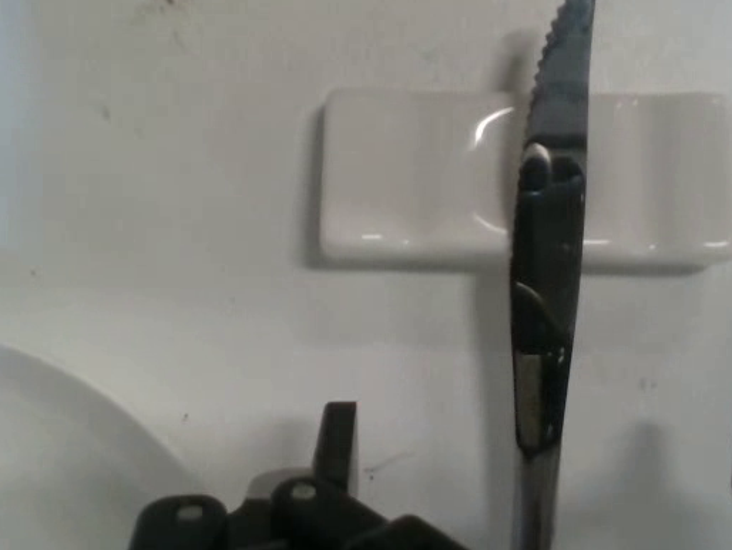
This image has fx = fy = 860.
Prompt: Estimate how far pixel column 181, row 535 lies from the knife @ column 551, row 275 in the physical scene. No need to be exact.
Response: 12 centimetres

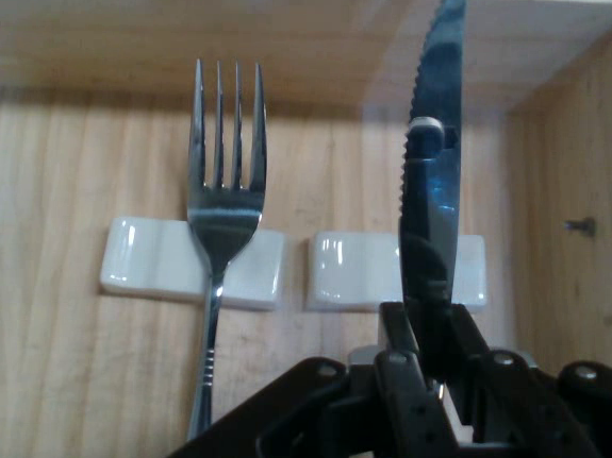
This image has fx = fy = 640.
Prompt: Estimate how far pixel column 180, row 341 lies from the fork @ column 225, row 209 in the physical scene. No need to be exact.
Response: 6 centimetres

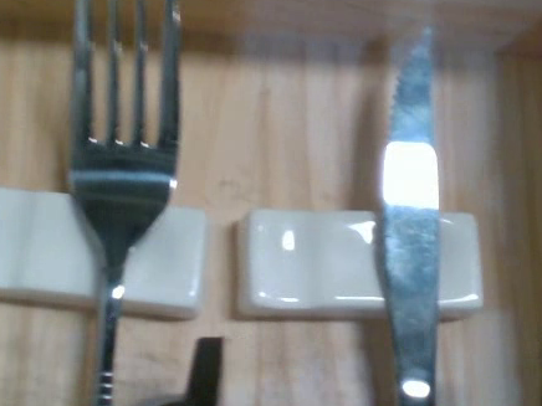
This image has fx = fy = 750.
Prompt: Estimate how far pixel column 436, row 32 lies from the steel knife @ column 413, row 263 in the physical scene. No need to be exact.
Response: 8 centimetres

